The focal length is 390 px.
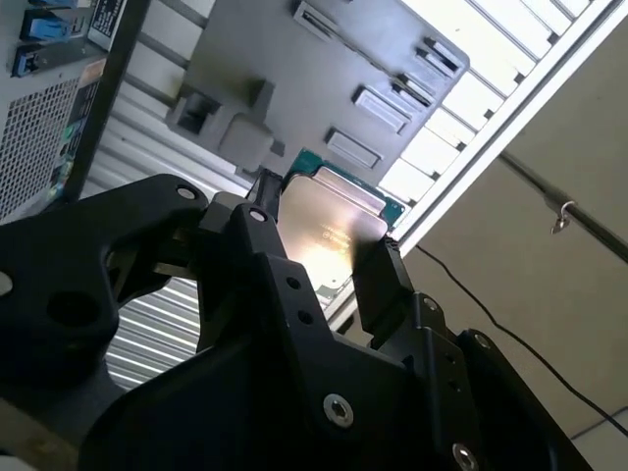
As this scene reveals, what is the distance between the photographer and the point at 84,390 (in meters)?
0.060

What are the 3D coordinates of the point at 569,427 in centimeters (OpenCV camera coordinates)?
(153.7, 115.4, 230.1)

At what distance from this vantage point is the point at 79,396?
0.059m

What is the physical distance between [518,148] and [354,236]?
4.473 ft

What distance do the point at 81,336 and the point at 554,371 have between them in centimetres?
237.0

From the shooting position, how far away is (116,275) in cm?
8.4

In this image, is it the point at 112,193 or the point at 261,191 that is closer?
the point at 112,193

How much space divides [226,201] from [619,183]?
1.696 m

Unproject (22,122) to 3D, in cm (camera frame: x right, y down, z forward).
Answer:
(-18.9, -7.3, 24.9)

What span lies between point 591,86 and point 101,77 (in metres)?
1.390

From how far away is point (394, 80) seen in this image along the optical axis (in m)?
0.360

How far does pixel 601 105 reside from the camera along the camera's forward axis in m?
1.222

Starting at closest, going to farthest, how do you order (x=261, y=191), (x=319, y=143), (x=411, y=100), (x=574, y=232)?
(x=261, y=191) → (x=411, y=100) → (x=319, y=143) → (x=574, y=232)

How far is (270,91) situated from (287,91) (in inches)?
0.71

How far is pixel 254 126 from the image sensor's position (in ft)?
0.800

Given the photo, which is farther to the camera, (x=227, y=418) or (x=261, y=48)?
(x=261, y=48)

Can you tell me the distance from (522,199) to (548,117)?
296 mm

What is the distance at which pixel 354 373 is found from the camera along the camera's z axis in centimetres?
7.8

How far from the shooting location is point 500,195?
1.383m

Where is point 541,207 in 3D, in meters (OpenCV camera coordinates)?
(0.837, -0.101, 1.413)

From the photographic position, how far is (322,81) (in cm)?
35.9

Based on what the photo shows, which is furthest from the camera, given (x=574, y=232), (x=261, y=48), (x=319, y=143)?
(x=574, y=232)
